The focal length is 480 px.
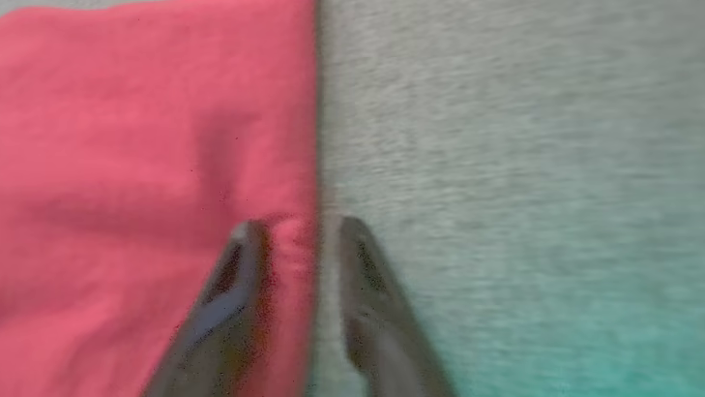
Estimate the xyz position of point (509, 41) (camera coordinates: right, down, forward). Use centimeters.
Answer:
(3.1, -3.1, 9.8)

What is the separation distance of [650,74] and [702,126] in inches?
0.48

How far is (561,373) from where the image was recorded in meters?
0.074

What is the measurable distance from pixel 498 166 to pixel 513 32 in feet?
0.097

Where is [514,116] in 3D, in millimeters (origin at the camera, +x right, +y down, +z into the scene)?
(29, -15, 92)

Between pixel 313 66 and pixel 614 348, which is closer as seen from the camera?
pixel 614 348

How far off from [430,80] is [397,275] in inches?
1.61

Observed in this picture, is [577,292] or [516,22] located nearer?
[577,292]

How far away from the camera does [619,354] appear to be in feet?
0.240

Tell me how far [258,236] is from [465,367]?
42mm

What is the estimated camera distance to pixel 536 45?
0.315ft

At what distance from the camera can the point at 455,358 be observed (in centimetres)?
7.9

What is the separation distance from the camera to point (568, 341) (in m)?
0.076

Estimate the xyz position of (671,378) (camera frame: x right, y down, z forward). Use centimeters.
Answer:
(4.4, 2.5, 7.0)

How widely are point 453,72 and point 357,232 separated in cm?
3.9

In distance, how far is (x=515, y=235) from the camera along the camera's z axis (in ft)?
0.275

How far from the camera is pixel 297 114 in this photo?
10.1cm

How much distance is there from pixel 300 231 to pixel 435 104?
3.7 cm

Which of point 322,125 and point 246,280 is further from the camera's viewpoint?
point 322,125

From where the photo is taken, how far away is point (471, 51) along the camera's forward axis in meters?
0.100

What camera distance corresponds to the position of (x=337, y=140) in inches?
3.98
